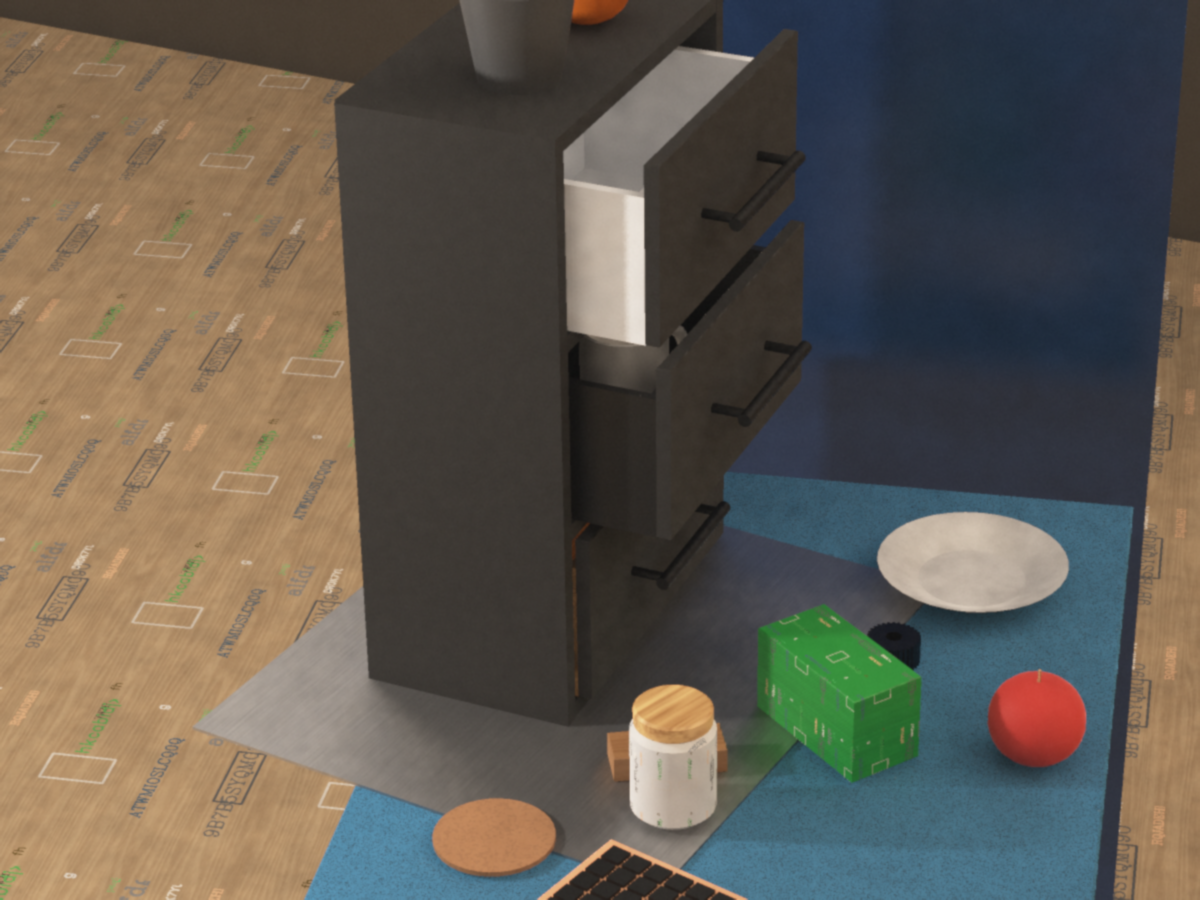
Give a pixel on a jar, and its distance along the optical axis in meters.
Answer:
(673, 757), 2.327 meters

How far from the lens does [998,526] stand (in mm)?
2712

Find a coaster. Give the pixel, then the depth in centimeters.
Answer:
(494, 837), 235.5 centimeters

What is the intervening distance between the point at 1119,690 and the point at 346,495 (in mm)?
1875

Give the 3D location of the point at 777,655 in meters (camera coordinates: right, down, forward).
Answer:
(0.139, 0.160, 2.457)

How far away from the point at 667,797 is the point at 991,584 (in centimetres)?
44.2

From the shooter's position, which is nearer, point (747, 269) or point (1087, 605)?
point (747, 269)

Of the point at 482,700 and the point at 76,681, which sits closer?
the point at 482,700

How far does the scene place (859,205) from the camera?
284.7 cm

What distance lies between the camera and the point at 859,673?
241.2 cm

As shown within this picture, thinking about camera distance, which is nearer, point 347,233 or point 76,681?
point 347,233

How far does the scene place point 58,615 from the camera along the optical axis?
4412mm

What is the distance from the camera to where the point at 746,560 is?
2.702 metres

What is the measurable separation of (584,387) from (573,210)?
145mm

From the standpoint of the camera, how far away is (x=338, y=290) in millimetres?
5286

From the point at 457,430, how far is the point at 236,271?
3.016m

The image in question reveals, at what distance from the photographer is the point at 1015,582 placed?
8.717 ft

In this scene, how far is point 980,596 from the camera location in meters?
2.638

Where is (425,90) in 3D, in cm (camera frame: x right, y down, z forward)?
(-12.9, -26.5, 232.2)
